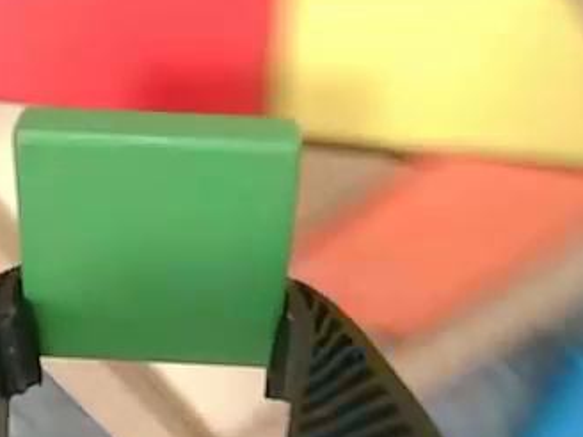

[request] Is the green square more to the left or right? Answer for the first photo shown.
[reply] Left
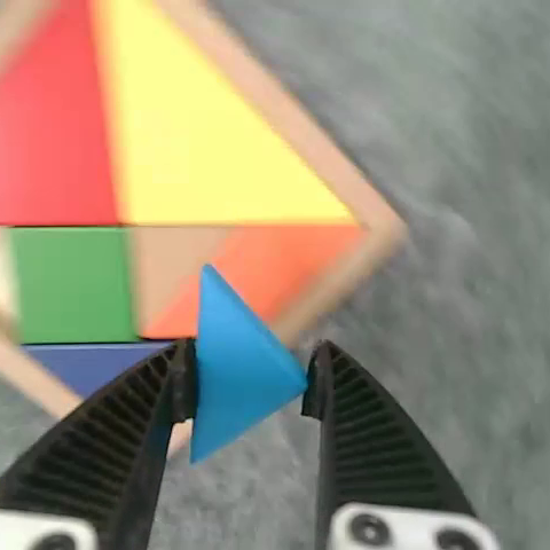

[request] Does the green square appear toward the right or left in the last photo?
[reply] Left
